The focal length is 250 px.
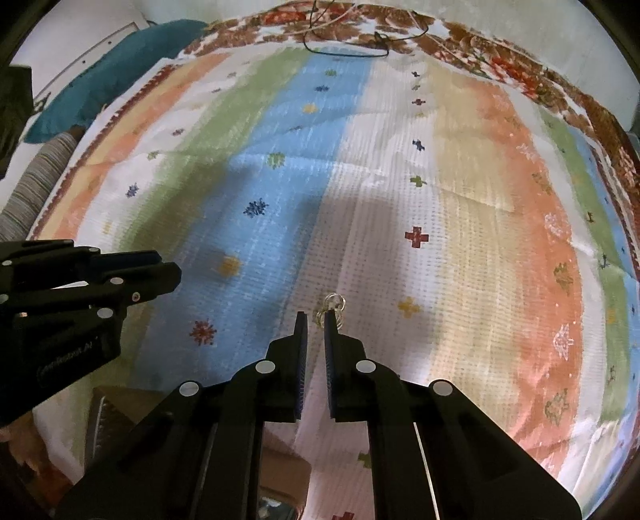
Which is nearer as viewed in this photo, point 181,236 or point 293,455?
point 293,455

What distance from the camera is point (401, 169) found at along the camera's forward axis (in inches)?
8.62

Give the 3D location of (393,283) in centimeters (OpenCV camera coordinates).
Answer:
(5.5, 1.6, 17.6)

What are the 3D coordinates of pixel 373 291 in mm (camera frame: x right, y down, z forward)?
(39, 21, 175)

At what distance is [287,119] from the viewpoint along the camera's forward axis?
26.9 cm

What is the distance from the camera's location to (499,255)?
0.178 metres

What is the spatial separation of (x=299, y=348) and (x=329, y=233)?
0.393 ft

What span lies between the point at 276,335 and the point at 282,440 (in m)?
0.078

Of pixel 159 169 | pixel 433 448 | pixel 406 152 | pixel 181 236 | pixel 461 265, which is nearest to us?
pixel 433 448

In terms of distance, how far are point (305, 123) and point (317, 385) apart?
0.895 feet

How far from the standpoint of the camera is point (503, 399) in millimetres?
131

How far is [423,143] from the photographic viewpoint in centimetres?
23.4

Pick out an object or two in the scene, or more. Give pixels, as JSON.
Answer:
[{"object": "teal cushion", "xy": [112, 83]}]

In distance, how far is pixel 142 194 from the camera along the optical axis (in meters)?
0.234

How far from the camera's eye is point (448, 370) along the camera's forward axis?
147 millimetres

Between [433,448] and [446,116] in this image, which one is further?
[446,116]

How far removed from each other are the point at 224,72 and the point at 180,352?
0.499m

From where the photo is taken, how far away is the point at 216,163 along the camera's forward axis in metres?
0.244
